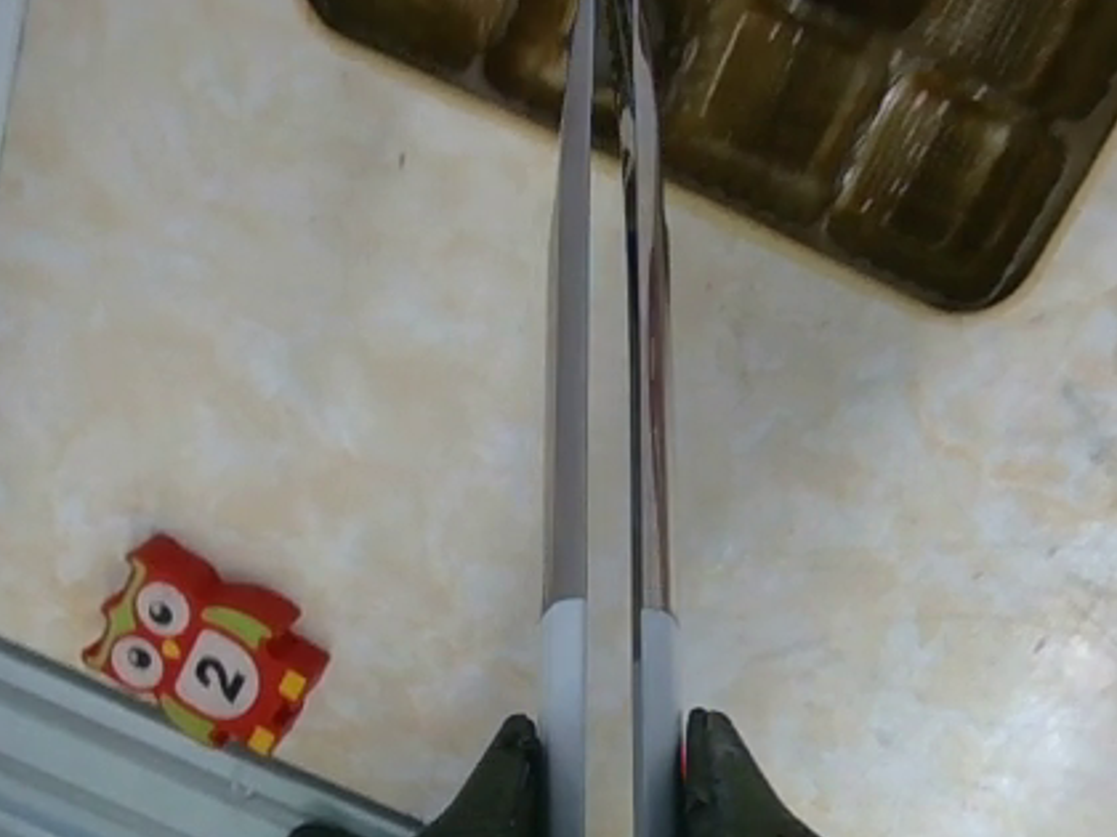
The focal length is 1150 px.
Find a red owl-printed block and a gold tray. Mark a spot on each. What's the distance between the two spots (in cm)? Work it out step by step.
Red owl-printed block: at (198, 647), depth: about 36.5 cm
Gold tray: at (894, 86), depth: about 28.6 cm
Gap across the image: about 24.9 cm
Depth gap = 36.5 - 28.6 = 7.9 cm
Straight-line distance = sqrt(gap across the image^2 + depth gap^2) = sqrt(24.9^2 + 7.9^2) = 26.1 cm
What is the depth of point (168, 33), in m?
0.314
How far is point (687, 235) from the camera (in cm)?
31.4
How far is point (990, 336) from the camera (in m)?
0.314
